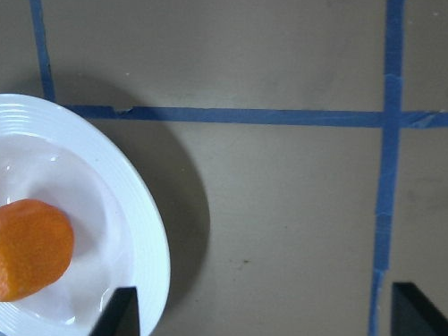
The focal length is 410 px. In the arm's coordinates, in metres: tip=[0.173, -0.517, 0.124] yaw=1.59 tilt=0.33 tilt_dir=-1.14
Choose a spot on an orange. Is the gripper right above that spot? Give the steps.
Orange: at (16, 249)
Where the gripper would land: (305, 192)
Gap right in the picture ~ -0.190 m
Gap up in the picture ~ -0.038 m
Picture right, in the arm's axes = (cos(yaw), sin(yaw)) = (cos(1.59), sin(1.59)) = (-0.019, 1.000)
Picture up, in the arm's axes = (-sin(yaw), cos(yaw)) = (-1.000, -0.019)
Move = gap right * picture right + gap up * picture up = -0.190 * (-0.019, 1.000) + (-0.038) * (-1.000, -0.019) = (0.042, -0.189) m
New position = tip + move = (0.173, -0.517) + (0.042, -0.189) = (0.215, -0.706) m
Length of the move = sqrt(0.042**2 + (-0.189)**2) = 0.194 m
Lined up (within 0.02 m)? 0.194 >= 0.02, so no
